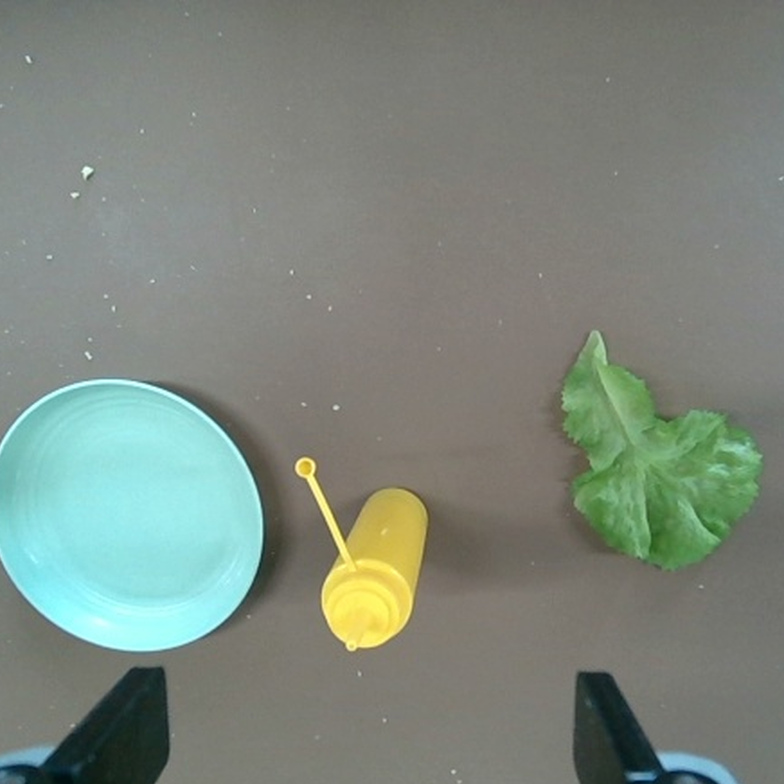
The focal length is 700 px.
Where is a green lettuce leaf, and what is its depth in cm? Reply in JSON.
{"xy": [664, 490], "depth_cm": 46.8}
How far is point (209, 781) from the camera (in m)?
0.55
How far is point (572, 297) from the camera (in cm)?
45.8
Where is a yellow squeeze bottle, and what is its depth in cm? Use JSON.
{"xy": [369, 588], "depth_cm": 34.6}
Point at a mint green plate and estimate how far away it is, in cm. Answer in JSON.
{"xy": [124, 513], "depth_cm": 50.2}
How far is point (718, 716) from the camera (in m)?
0.51
